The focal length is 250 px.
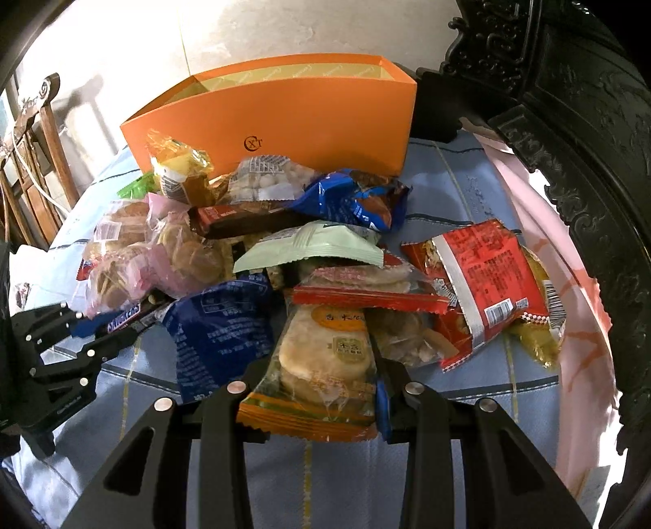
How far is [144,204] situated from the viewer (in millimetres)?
205

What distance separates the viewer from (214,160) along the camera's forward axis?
0.24 meters

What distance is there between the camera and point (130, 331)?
16.1 cm

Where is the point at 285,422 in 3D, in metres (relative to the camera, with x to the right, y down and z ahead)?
(-0.013, 0.044, 0.067)

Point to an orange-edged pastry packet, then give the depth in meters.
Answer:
(325, 346), 0.091 meters

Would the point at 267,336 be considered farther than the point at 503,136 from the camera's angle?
No

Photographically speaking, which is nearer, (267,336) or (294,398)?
(294,398)

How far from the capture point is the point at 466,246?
0.16 m

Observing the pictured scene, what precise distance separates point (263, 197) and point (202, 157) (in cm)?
6.2

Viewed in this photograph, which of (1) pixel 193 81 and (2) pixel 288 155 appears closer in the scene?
(2) pixel 288 155

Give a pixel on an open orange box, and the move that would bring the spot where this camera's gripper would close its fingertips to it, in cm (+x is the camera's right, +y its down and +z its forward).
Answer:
(305, 118), offset (-2.0, -18.7, 7.4)

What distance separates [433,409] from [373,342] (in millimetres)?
43

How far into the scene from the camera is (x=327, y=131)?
21.5cm

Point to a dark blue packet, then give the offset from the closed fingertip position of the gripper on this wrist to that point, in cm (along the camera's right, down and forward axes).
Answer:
(219, 333), offset (-5.7, -0.7, -0.7)

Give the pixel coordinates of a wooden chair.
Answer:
(36, 162)

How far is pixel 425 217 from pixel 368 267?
0.14 m

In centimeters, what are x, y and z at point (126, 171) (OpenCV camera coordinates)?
(-36.6, -19.6, 32.1)

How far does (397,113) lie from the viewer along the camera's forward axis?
0.633 ft

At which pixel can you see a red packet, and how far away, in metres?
[483, 280], 0.143 metres

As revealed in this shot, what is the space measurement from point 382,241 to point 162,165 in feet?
0.62

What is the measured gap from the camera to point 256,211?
0.607ft

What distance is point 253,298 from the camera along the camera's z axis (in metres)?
0.14
